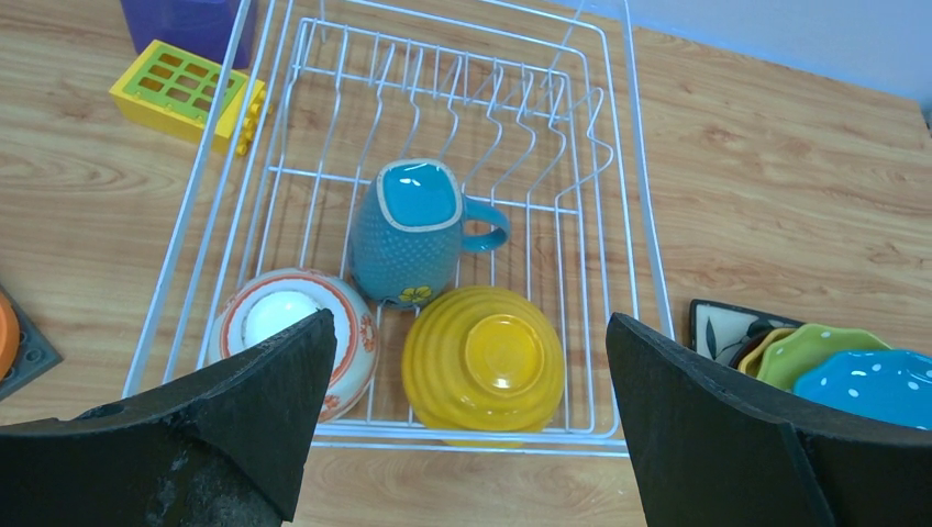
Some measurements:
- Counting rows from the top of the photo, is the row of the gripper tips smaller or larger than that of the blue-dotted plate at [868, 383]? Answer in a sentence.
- The row number is smaller for the gripper tips.
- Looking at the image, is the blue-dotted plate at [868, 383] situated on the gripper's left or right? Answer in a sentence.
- Relative to the gripper, the blue-dotted plate at [868, 383] is on the right.
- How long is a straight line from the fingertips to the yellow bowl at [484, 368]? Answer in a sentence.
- The distance from the fingertips to the yellow bowl at [484, 368] is 166 mm.
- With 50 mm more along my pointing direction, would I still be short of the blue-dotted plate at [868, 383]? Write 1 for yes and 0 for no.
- 1
